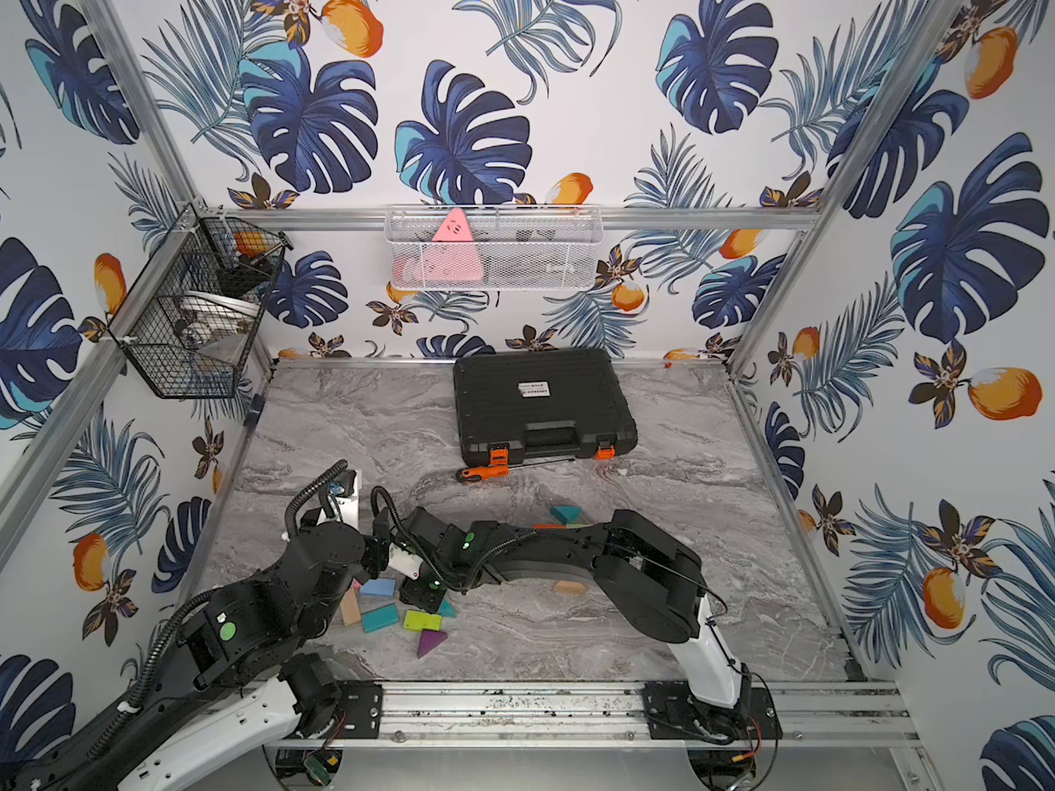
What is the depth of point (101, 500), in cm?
72.1
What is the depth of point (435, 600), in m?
0.79
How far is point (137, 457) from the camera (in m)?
0.81
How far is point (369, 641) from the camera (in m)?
0.83
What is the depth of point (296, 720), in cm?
63.3
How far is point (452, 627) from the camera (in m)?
0.85
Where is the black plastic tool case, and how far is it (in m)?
(517, 404), 1.085 m
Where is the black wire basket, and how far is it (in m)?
(185, 328), 0.849 m
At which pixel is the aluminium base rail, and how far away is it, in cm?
(415, 713), 77.2 cm
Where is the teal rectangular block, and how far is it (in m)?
(381, 617), 0.847 m
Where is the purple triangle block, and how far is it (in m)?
(429, 639), 0.816 m
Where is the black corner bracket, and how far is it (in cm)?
(259, 400), 116.3 cm
